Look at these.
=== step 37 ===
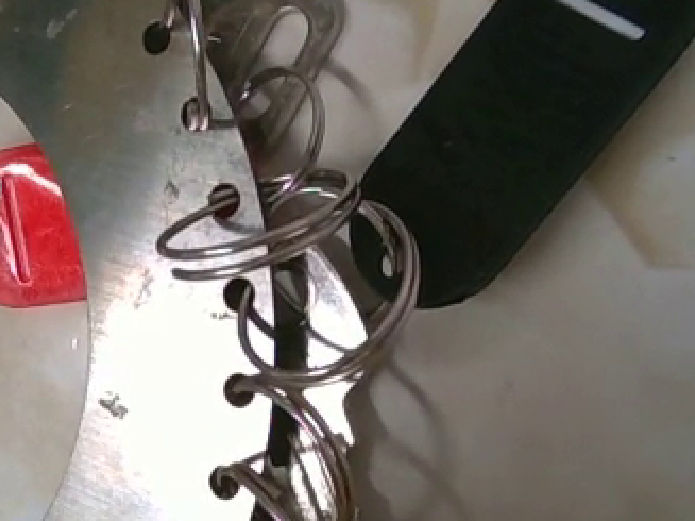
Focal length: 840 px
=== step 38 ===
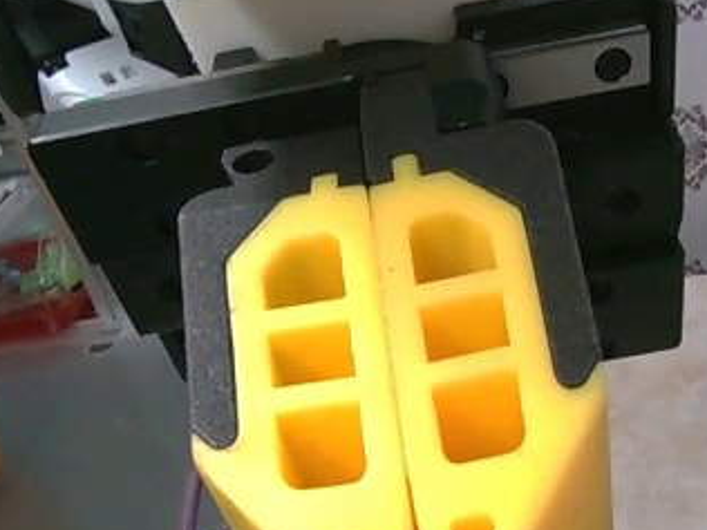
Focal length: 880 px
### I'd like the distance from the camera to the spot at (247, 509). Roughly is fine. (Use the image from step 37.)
101 mm.

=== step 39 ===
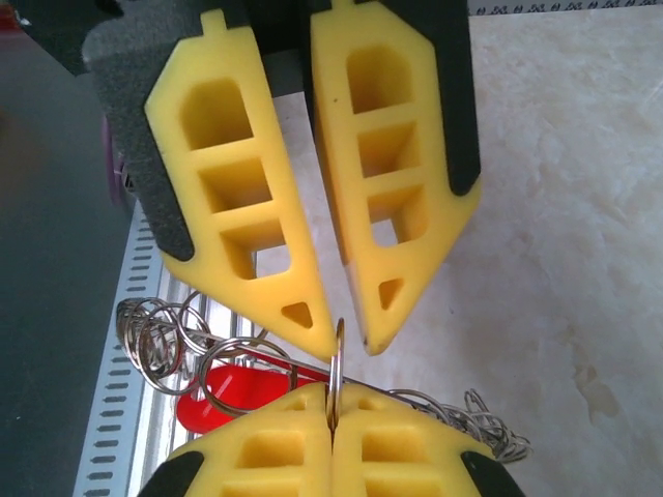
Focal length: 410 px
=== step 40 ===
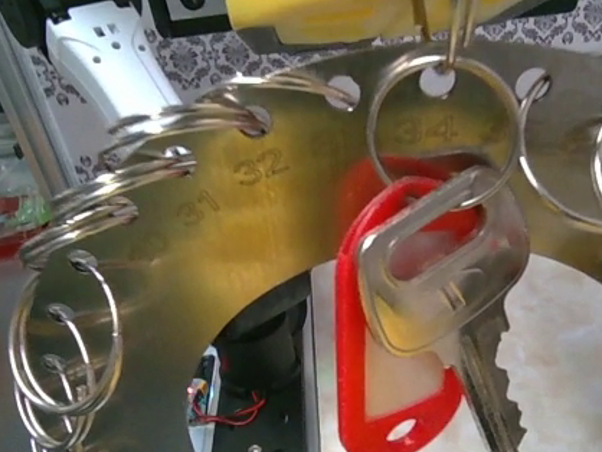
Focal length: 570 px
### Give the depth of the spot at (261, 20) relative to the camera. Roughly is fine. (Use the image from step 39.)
91 mm.

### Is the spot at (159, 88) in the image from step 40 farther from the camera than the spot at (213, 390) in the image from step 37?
Yes.

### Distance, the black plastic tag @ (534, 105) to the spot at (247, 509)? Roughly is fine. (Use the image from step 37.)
58 mm.

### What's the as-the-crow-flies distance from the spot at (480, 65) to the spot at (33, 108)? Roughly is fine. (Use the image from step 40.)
659 mm.

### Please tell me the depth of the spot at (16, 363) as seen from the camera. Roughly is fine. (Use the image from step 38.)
749 mm.

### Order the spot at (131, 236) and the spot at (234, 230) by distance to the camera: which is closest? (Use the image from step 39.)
The spot at (234, 230).

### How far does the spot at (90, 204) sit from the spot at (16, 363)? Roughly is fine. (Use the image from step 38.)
654 mm.

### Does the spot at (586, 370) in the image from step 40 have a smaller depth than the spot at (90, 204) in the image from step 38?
No.

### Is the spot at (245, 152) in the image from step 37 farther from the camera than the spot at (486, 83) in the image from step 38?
No.

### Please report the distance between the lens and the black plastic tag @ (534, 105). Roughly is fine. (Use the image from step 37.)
92 mm.

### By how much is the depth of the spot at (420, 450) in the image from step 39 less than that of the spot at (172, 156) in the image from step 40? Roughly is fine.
50 mm.

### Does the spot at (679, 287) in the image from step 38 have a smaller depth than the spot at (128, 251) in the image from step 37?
No.

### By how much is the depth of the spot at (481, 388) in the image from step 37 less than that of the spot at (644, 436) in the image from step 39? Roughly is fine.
211 mm.

